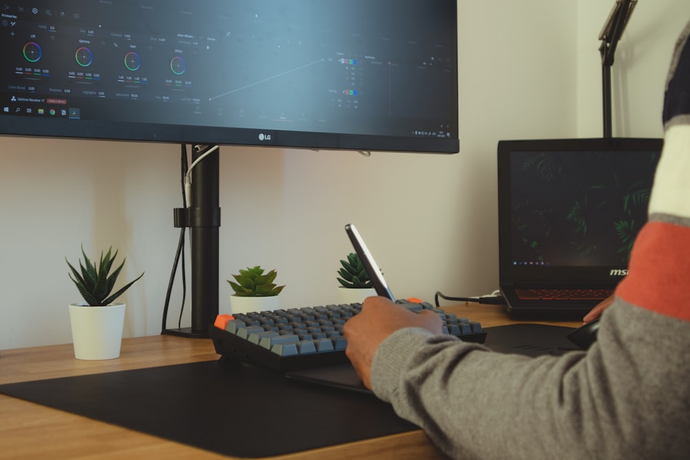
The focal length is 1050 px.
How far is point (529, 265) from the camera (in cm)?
174.0
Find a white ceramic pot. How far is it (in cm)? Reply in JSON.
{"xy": [96, 330], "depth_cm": 126.7}
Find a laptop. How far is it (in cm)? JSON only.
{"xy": [569, 218], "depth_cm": 175.0}
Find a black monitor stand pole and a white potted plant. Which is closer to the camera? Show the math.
Black monitor stand pole: pixel (203, 243), depth ≈ 144.6 cm
White potted plant: pixel (98, 308), depth ≈ 127.3 cm
Depths: 127.3 < 144.6
Closer: white potted plant
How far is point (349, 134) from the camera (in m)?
1.486
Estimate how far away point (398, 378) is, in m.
0.993
